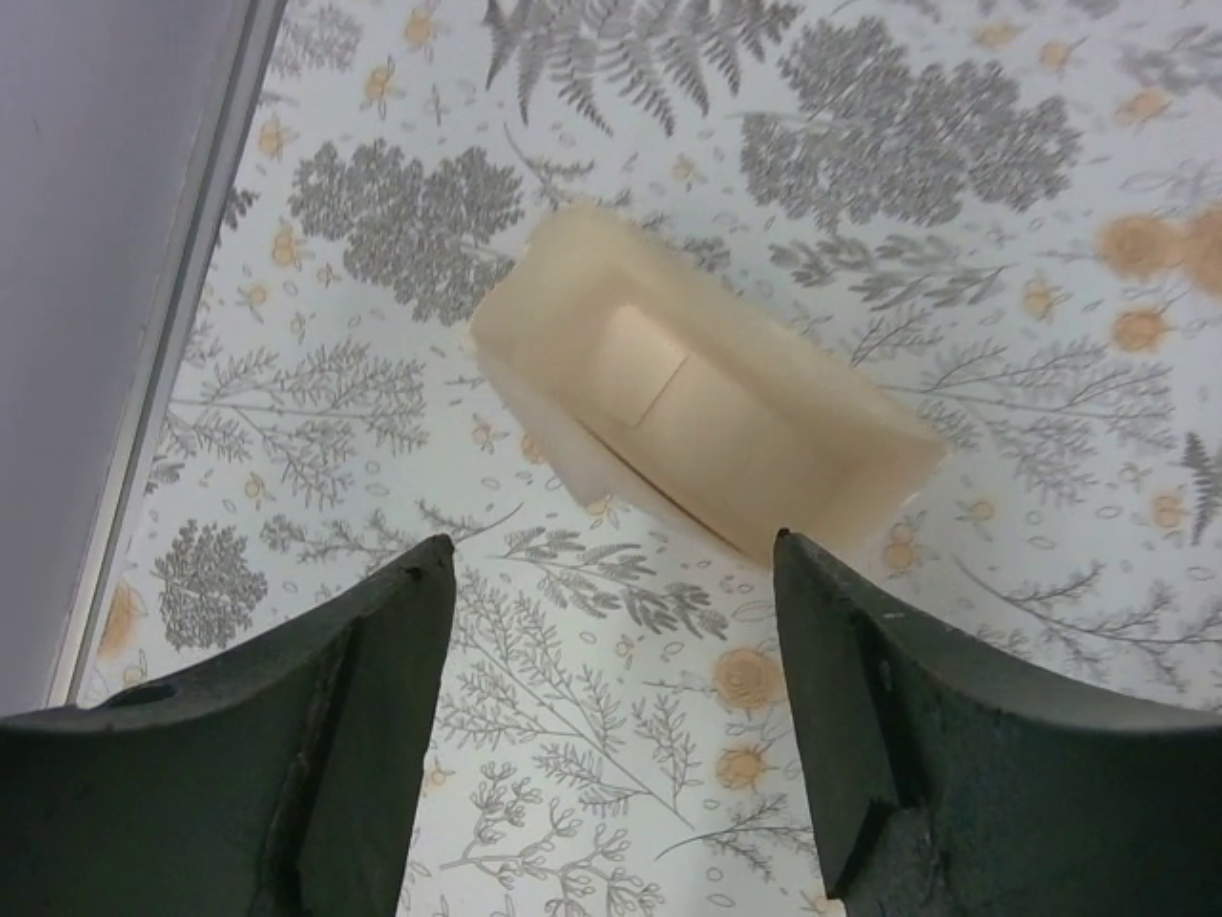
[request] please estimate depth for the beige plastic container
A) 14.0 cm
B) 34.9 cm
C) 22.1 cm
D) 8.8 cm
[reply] B) 34.9 cm
